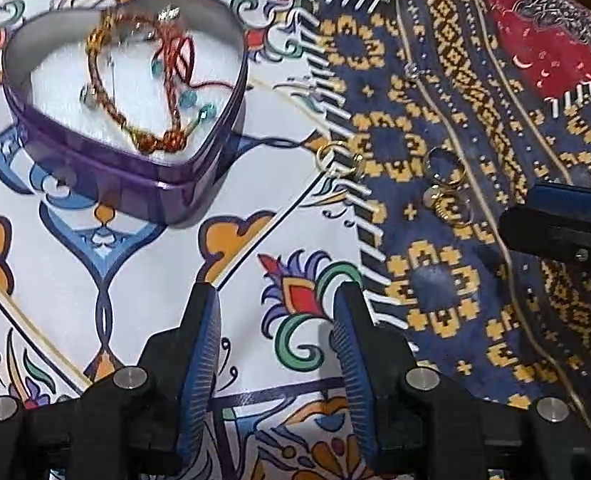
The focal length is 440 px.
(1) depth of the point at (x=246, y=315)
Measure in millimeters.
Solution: That's 142 millimeters.
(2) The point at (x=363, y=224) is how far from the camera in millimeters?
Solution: The camera is 174 millimeters from the point at (x=363, y=224).
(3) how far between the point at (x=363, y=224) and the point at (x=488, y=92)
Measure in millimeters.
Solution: It's about 140 millimeters.
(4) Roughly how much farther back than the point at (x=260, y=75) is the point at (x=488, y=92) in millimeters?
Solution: The point at (x=488, y=92) sits 42 millimeters further back.
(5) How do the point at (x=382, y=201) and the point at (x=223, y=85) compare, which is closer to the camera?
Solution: The point at (x=223, y=85) is closer to the camera.
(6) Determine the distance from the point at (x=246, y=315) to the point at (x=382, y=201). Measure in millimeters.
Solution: approx 78 millimeters
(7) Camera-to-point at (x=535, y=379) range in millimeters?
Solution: 148 millimeters.
